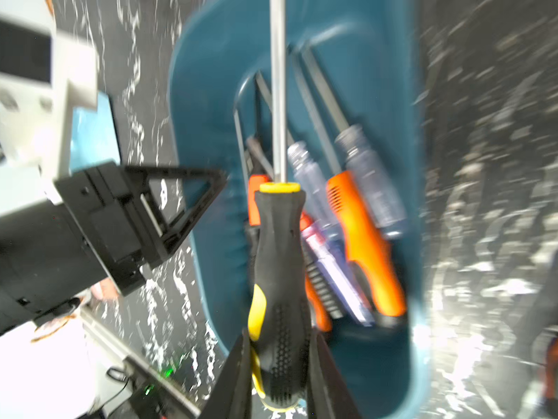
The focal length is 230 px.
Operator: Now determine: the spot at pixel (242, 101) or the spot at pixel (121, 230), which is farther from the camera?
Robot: spot at pixel (242, 101)
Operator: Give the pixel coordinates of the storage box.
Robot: (205, 108)
